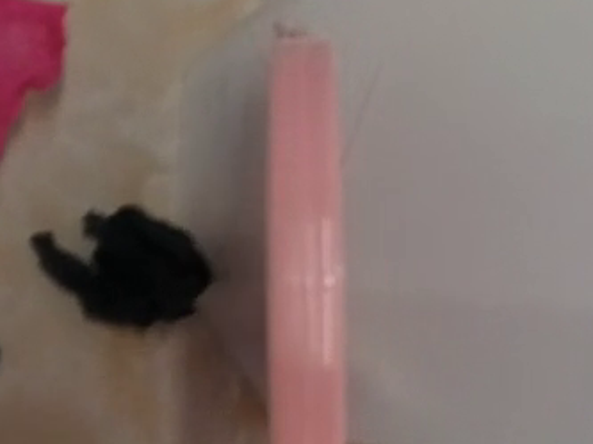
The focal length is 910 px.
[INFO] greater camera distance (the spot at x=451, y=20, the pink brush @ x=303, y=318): spot at x=451, y=20
